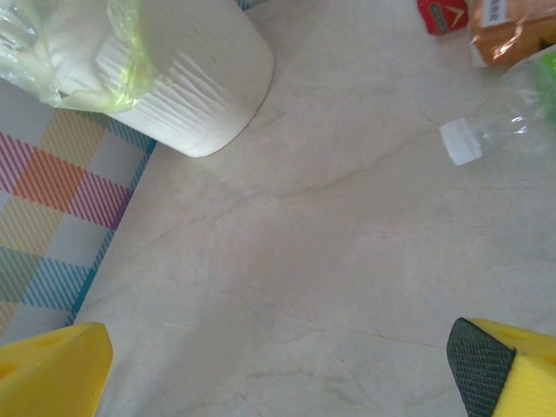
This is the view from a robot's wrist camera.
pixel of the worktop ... column 304, row 261
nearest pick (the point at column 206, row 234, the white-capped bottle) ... white-capped bottle
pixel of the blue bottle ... not in the image
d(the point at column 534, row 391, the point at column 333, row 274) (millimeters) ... 246
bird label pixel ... no bird label in view
